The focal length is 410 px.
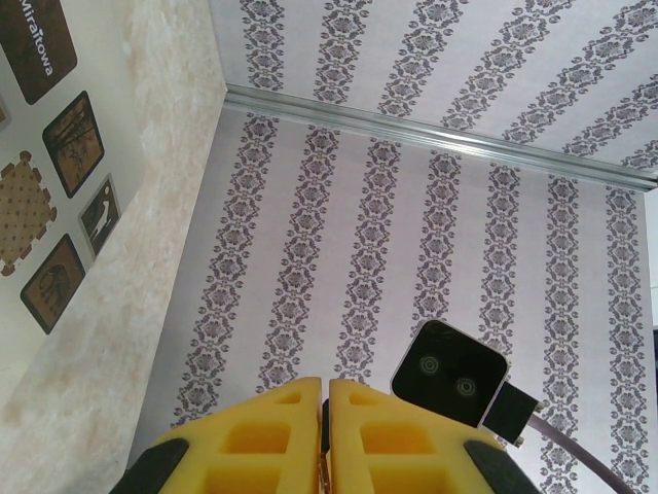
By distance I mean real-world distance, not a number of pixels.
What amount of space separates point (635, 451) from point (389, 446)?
0.966 metres

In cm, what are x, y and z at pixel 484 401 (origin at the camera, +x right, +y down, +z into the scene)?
(7.1, 6.6, 17.6)

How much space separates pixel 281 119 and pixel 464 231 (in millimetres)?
451

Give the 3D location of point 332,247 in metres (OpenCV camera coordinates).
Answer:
(0.021, -0.006, 0.804)

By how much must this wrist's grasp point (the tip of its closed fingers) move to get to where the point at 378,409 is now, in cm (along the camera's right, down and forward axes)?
(1.0, -0.5, -2.0)

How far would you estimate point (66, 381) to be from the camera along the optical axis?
0.392m

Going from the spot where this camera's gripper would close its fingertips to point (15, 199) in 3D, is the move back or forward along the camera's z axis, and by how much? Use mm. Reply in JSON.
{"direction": "forward", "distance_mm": 67}

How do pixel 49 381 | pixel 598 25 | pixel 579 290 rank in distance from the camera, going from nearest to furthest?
pixel 49 381
pixel 598 25
pixel 579 290

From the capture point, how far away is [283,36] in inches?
27.31

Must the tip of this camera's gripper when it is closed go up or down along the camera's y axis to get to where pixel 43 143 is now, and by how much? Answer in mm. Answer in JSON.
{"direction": "up", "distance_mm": 80}

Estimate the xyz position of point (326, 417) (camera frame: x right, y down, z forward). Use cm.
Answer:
(0.1, 3.4, 8.3)

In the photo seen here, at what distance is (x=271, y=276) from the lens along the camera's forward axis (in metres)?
0.778

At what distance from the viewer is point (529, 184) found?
0.879 meters

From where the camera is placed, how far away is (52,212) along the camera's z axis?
0.610 ft

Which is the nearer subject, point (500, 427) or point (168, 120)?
point (500, 427)

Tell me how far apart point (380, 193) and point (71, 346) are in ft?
2.033

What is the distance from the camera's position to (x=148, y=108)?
18.14 inches

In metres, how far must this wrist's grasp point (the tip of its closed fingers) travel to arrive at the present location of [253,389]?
0.676

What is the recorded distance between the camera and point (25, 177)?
0.164 m

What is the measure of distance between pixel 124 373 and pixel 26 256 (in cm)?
41.8

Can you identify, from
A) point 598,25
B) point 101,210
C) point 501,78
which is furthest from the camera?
point 501,78

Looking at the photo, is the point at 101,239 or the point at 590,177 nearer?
the point at 101,239

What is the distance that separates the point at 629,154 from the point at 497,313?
44.7 centimetres

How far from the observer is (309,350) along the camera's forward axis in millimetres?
750

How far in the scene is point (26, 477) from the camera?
0.354 m

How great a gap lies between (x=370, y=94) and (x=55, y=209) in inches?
28.04

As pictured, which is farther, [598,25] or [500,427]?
[598,25]
